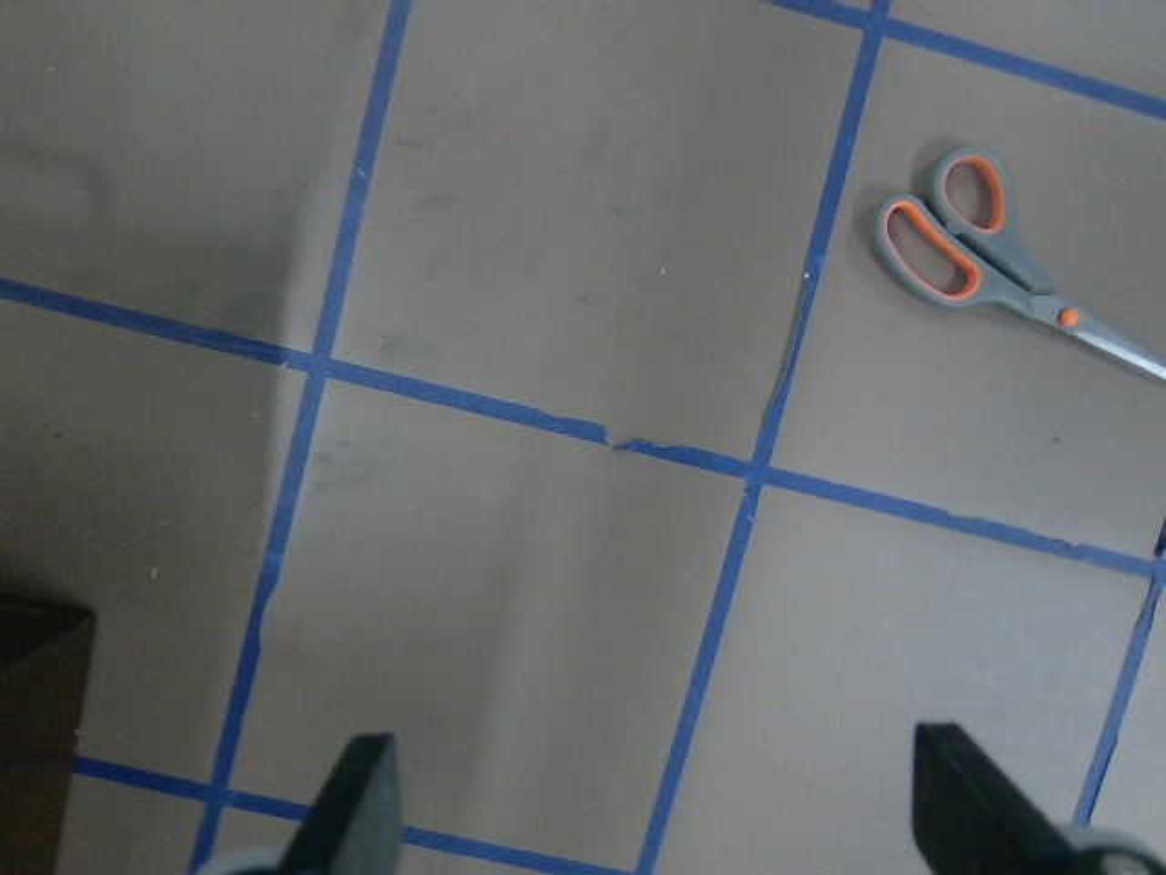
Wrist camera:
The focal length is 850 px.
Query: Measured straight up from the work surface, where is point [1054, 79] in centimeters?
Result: Its height is 0.0 cm.
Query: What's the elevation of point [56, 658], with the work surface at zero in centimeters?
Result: It's 3.4 cm up.
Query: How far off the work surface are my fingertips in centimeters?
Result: I'd estimate 29.2 cm.
